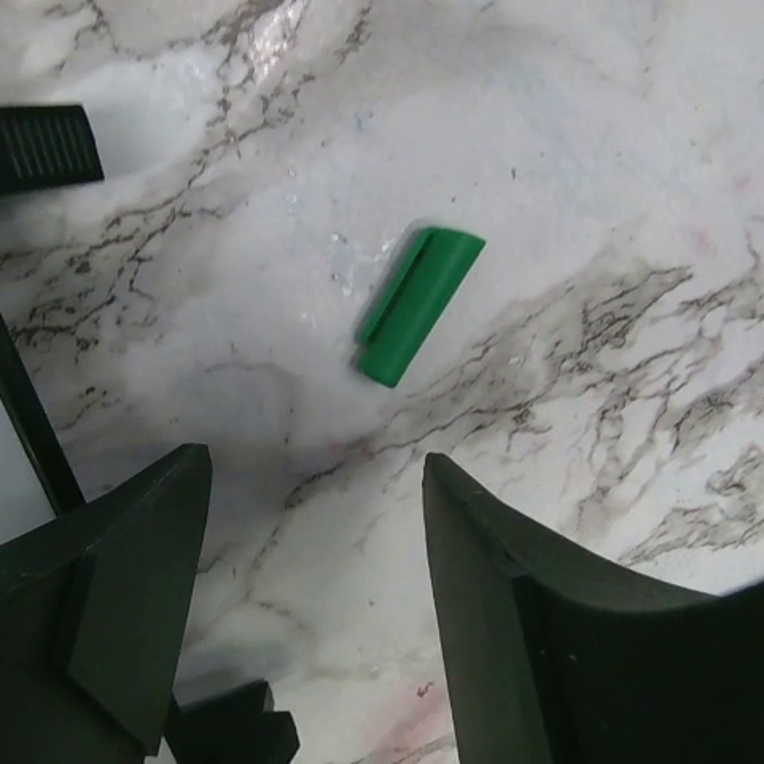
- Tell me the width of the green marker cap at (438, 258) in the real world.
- 0.6 inches
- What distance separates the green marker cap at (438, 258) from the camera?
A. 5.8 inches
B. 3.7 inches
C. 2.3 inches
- A
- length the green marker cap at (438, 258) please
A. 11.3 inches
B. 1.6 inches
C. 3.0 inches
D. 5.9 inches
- B
